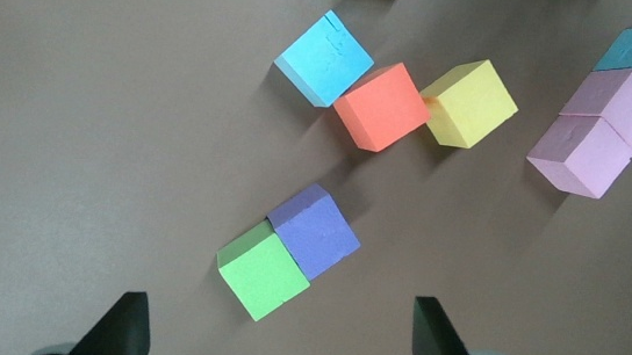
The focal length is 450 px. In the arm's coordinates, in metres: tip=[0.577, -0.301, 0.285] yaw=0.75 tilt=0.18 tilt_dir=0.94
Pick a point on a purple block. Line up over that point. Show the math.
Purple block: pixel (315, 231)
Going straight down, the gripper lands at: (249, 197)
Error right in the picture: about 0.056 m
Error up in the picture: about -0.025 m
Picture right, in the arm's axes = (cos(yaw), sin(yaw)) = (cos(0.75), sin(0.75)) = (0.732, 0.682)
Picture up, in the arm's axes = (-sin(yaw), cos(yaw)) = (-0.682, 0.732)
Move = error right * picture right + error up * picture up = 0.056 * (0.732, 0.682) + (-0.025) * (-0.682, 0.732) = (0.058, 0.020) m
Goal = tip + move = (0.577, -0.301) + (0.058, 0.020) = (0.635, -0.281) m
Length of the move = sqrt(0.058^2 + 0.020^2) = 0.061 m
Already lined up (within 0.02 m)? 0.061 >= 0.02, so no
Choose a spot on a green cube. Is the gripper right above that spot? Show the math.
Green cube: pixel (263, 270)
Going straight down, the gripper lands at: (249, 197)
Error right in the picture: about 0.008 m
Error up in the picture: about -0.057 m
Picture right, in the arm's axes = (cos(yaw), sin(yaw)) = (cos(0.75), sin(0.75)) = (0.732, 0.682)
Picture up, in the arm's axes = (-sin(yaw), cos(yaw)) = (-0.682, 0.732)
Move = error right * picture right + error up * picture up = 0.008 * (0.732, 0.682) + (-0.057) * (-0.682, 0.732) = (0.045, -0.036) m
Goal = tip + move = (0.577, -0.301) + (0.045, -0.036) = (0.622, -0.337) m
Length of the move = sqrt(0.045^2 + (-0.036)^2) = 0.058 m
Lined up (within 0.02 m)? 0.058 >= 0.02, so no
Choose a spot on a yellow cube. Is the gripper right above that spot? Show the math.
Yellow cube: pixel (469, 103)
Going straight down, the gripper lands at: (249, 197)
Error right in the picture: about 0.206 m
Error up in the picture: about 0.088 m
Picture right, in the arm's axes = (cos(yaw), sin(yaw)) = (cos(0.75), sin(0.75)) = (0.732, 0.682)
Picture up, in the arm's axes = (-sin(yaw), cos(yaw)) = (-0.682, 0.732)
Move = error right * picture right + error up * picture up = 0.206 * (0.732, 0.682) + 0.088 * (-0.682, 0.732) = (0.091, 0.205) m
Goal = tip + move = (0.577, -0.301) + (0.091, 0.205) = (0.668, -0.096) m
Length of the move = sqrt(0.091^2 + 0.205^2) = 0.224 m
Lined up (within 0.02 m)? 0.224 >= 0.02, so no
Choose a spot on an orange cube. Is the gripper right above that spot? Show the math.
Orange cube: pixel (382, 106)
Going straight down, the gripper lands at: (249, 197)
Error right in the picture: about 0.120 m
Error up in the picture: about 0.086 m
Picture right, in the arm's axes = (cos(yaw), sin(yaw)) = (cos(0.75), sin(0.75)) = (0.732, 0.682)
Picture up, in the arm's axes = (-sin(yaw), cos(yaw)) = (-0.682, 0.732)
Move = error right * picture right + error up * picture up = 0.120 * (0.732, 0.682) + 0.086 * (-0.682, 0.732) = (0.029, 0.145) m
Goal = tip + move = (0.577, -0.301) + (0.029, 0.145) = (0.606, -0.156) m
Length of the move = sqrt(0.029^2 + 0.145^2) = 0.148 m
Lined up (within 0.02 m)? 0.148 >= 0.02, so no
